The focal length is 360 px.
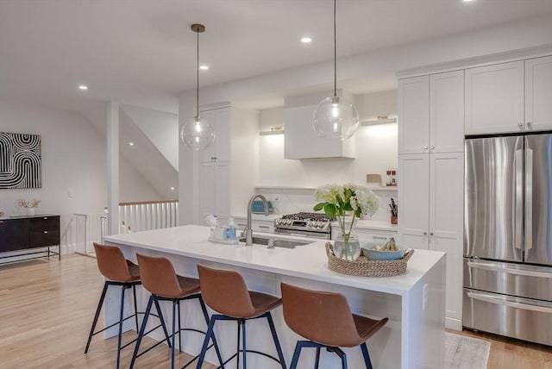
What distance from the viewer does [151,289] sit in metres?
2.47

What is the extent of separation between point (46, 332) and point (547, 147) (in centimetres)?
467

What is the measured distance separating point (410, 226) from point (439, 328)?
1.49 meters

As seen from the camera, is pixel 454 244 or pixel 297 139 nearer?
pixel 454 244

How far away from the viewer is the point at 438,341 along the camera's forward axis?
221cm

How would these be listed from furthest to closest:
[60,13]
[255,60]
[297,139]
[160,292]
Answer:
[297,139] → [255,60] → [60,13] → [160,292]

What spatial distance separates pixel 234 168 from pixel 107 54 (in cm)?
209

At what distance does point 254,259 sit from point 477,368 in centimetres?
193

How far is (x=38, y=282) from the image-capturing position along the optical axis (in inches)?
194

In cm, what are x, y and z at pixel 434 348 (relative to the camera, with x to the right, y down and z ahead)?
(95, 98, 213)

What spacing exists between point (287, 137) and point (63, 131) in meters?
4.64

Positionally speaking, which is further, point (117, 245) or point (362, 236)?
point (362, 236)

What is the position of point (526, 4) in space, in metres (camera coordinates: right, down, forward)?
(1.93, -1.39, 2.74)

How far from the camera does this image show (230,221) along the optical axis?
9.38ft

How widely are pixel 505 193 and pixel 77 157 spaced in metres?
7.08

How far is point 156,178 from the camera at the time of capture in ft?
26.3

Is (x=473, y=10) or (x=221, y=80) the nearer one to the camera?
(x=473, y=10)

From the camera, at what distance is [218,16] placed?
294cm

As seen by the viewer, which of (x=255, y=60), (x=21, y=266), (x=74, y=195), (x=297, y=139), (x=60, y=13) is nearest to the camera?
(x=60, y=13)

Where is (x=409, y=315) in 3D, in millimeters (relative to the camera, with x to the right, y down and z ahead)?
(607, 599, 1620)

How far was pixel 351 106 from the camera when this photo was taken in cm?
248

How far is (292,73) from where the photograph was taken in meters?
4.28

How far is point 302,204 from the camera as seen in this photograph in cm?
520
